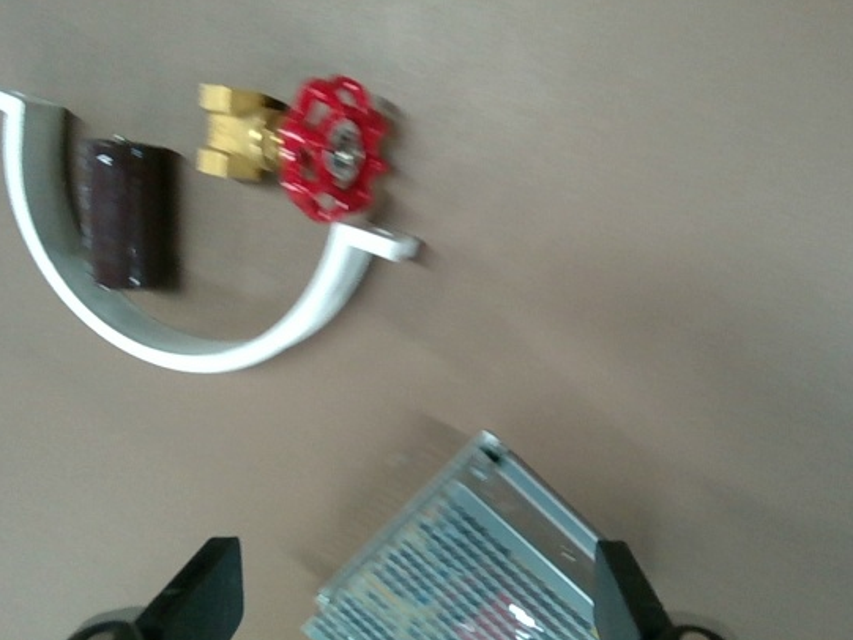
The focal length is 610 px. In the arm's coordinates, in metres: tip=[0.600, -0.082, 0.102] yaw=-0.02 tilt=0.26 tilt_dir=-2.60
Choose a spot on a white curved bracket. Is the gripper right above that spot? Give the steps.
White curved bracket: pixel (185, 338)
Where the gripper would land: (484, 432)
Offset right in the image ≈ -0.142 m
Offset up in the image ≈ 0.038 m
Image right, in the arm's axes = (cos(yaw), sin(yaw)) = (cos(-0.02), sin(-0.02)) = (1.000, -0.020)
Image up, in the arm's axes = (-sin(yaw), cos(yaw)) = (0.020, 1.000)
Move = offset right * image right + offset up * image up = -0.142 * (1.000, -0.020) + 0.038 * (0.020, 1.000) = (-0.141, 0.041) m
Target = tip + move = (0.600, -0.082) + (-0.141, 0.041) = (0.459, -0.041) m
Distance to move = sqrt((-0.141)^2 + 0.041^2) = 0.147 m
Lined up (within 0.02 m)? 0.147 >= 0.02, so no
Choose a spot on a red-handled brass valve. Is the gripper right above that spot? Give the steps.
Red-handled brass valve: pixel (317, 145)
Where the gripper would land: (484, 432)
Offset right in the image ≈ -0.048 m
Offset up in the image ≈ 0.116 m
Image right, in the arm's axes = (cos(yaw), sin(yaw)) = (cos(-0.02), sin(-0.02)) = (1.000, -0.020)
Image up, in the arm's axes = (-sin(yaw), cos(yaw)) = (0.020, 1.000)
Move = offset right * image right + offset up * image up = -0.048 * (1.000, -0.020) + 0.116 * (0.020, 1.000) = (-0.046, 0.117) m
Target = tip + move = (0.600, -0.082) + (-0.046, 0.117) = (0.554, 0.035) m
Distance to move = sqrt((-0.046)^2 + 0.117^2) = 0.126 m
Lined up (within 0.02 m)? 0.126 >= 0.02, so no
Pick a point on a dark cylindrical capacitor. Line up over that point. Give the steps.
Dark cylindrical capacitor: pixel (130, 212)
Where the gripper would land: (484, 432)
Offset right in the image ≈ -0.147 m
Offset up in the image ≈ 0.096 m
Image right, in the arm's axes = (cos(yaw), sin(yaw)) = (cos(-0.02), sin(-0.02)) = (1.000, -0.020)
Image up, in the arm's axes = (-sin(yaw), cos(yaw)) = (0.020, 1.000)
Move = offset right * image right + offset up * image up = -0.147 * (1.000, -0.020) + 0.096 * (0.020, 1.000) = (-0.145, 0.099) m
Target = tip + move = (0.600, -0.082) + (-0.145, 0.099) = (0.455, 0.017) m
Distance to move = sqrt((-0.145)^2 + 0.099^2) = 0.176 m
Lined up before the move (within 0.02 m)? 0.176 >= 0.02, so no
